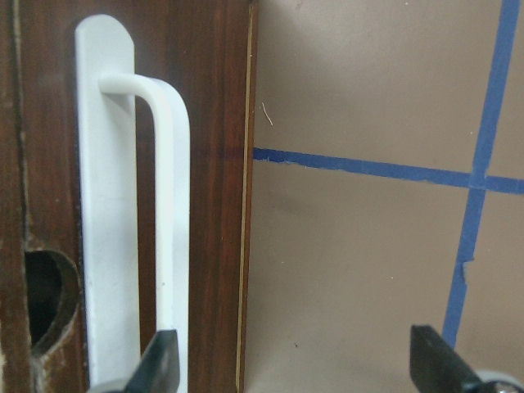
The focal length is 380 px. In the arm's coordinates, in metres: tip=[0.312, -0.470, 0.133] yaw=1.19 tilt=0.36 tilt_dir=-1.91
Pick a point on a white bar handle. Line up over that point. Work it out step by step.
White bar handle: pixel (115, 205)
Going straight down, the gripper lands at: (344, 254)
Error right in the picture: about -0.069 m
Error up in the picture: about 0.056 m
Picture right, in the arm's axes = (cos(yaw), sin(yaw)) = (cos(1.19), sin(1.19)) = (0.372, 0.928)
Picture up, in the arm's axes = (-sin(yaw), cos(yaw)) = (-0.928, 0.372)
Move = error right * picture right + error up * picture up = -0.069 * (0.372, 0.928) + 0.056 * (-0.928, 0.372) = (-0.078, -0.043) m
New position = tip + move = (0.312, -0.470) + (-0.078, -0.043) = (0.234, -0.513) m
Length of the move = sqrt((-0.078)^2 + (-0.043)^2) = 0.089 m
Lined up to begin with (within 0.02 m)? 0.089 >= 0.02, so no
